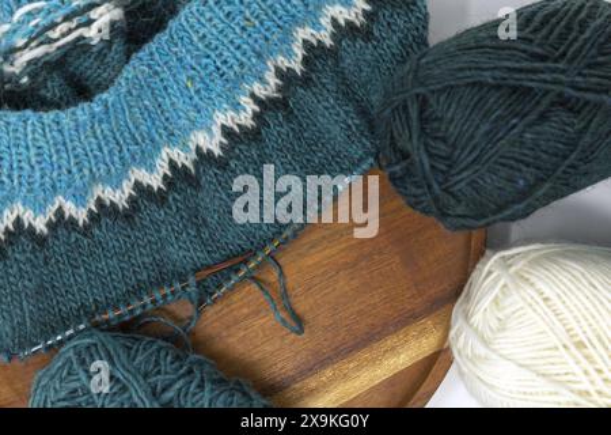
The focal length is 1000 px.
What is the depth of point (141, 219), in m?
0.471
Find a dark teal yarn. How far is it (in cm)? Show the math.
Pixel: (136, 377)
Edge pixels: (41, 371), (269, 404)
Size in the image = sqrt((269 - 41)^2 + (404 - 371)^2) = 230 px
Physical size ≈ 10.5 cm
Distance = focal length * physical size / size in the image = 1000 * 10.5 / 230 = 45.7 cm
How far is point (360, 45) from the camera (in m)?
0.470
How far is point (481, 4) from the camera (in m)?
0.538
